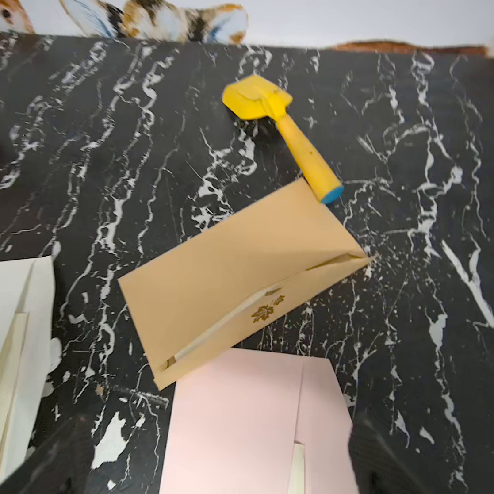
**Advance the TCP 0.3 m along its approach direction: would it remain short of the envelope seen at (250,269)? Write 1 for yes and 0 for no.**
0

**What is the two-direction offset between the gripper axis and the yellow toy shovel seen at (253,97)? Give it in m. A rough figure will do.**
Shift it 0.03 m to the right and 0.09 m up.

**How much further along its pointing direction must the tool tip go to reach the level of the yellow toy shovel? Give it in m. A rough figure will do.**
Estimated 0.32 m.

